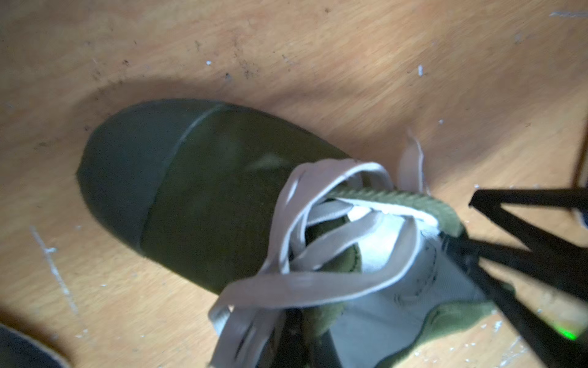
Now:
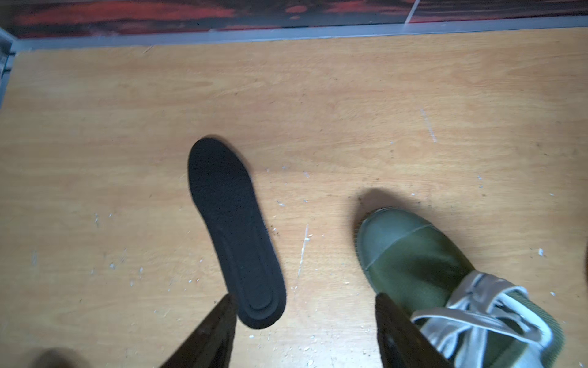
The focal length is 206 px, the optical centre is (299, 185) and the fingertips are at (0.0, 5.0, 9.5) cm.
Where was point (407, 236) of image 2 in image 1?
[179, 149]
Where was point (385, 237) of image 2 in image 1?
[141, 171]
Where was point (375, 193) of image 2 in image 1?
[133, 94]
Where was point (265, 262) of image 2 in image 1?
out of view
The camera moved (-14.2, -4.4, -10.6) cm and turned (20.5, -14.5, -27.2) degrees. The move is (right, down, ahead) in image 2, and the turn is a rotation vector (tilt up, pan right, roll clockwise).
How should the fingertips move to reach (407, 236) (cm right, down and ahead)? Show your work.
In image 1: (179, 149)
Lens distortion: small
With the camera's turn undone = (179, 149) rotated by (-20.5, 14.5, 27.2) degrees = (252, 188)
Parallax in x = 252 − 407 = -155 px
Pixels from centre = 252 − 299 = -47 px
Depth = (focal length × move right − pixels from centre × move ahead) ÷ parallax = (206 × (-14.2) − (-47) × (-10.6)) ÷ (-155) = (-2925.2 − 498.2) ÷ (-155) = -3423.4 ÷ (-155) = 22.1 cm
Right of the camera ≈ 11.5 cm
Down from the camera ≈ 5.1 cm
From the fingertips = (right, down, depth) − fingertips = (11.5, 5.1, 22.1) − (0.0, 5.0, 9.5) = (11.5, 0.1, 12.6) cm
Between the fingers? no
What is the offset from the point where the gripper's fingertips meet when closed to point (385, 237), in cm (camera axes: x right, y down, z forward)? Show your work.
In image 1: (141, 171)
Lens distortion: small
With the camera's turn undone = (141, 171) rotated by (-20.5, 14.5, 27.2) degrees = (216, 190)
Parallax in x = 216 − 385 = -169 px
Pixels from centre = 216 − 299 = -83 px
Depth = (focal length × move right − pixels from centre × move ahead) ÷ parallax = (206 × (-14.2) − (-83) × (-10.6)) ÷ (-169) = (-2925.2 − 879.8) ÷ (-169) = -3805 ÷ (-169) = 22.5 cm
Right of the camera ≈ 9.4 cm
Down from the camera ≈ 5.3 cm
From the fingertips = (right, down, depth) − fingertips = (9.4, 5.3, 22.5) − (0.0, 5.0, 9.5) = (9.4, 0.3, 13.0) cm
Between the fingers? no
